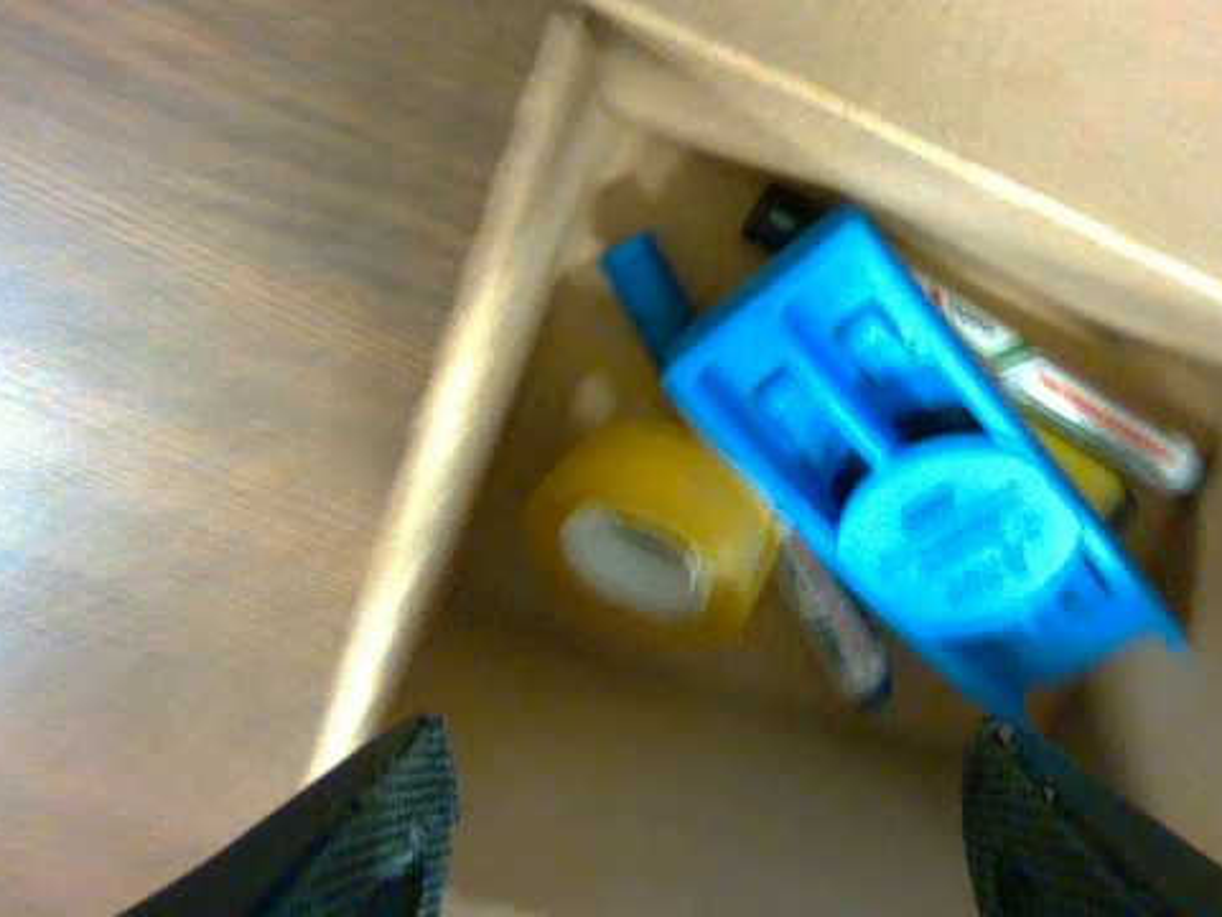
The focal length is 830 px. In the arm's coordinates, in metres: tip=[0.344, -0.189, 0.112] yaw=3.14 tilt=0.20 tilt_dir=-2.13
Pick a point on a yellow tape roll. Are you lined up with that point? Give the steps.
Yellow tape roll: at (653, 533)
Spot straight below the gripper: (673, 502)
Gap right in the picture ≈ -0.004 m
Gap up in the picture ≈ -0.008 m
Picture right, in the arm's axes = (cos(yaw), sin(yaw)) = (cos(3.14), sin(3.14)) = (-1.000, 0.002)
Picture up, in the arm's axes = (-sin(yaw), cos(yaw)) = (-0.002, -1.000)
Move = gap right × picture right + gap up × picture up = -0.004 × (-1.000, 0.002) + (-0.008) × (-0.002, -1.000) = (0.004, 0.008) m
Goal = tip + move = (0.344, -0.189) + (0.004, 0.008) = (0.348, -0.181) m
Distance to move = √(0.004² + 0.008²) = 0.009 m
Lined up (within 0.02 m)? 0.009 < 0.02, so yes
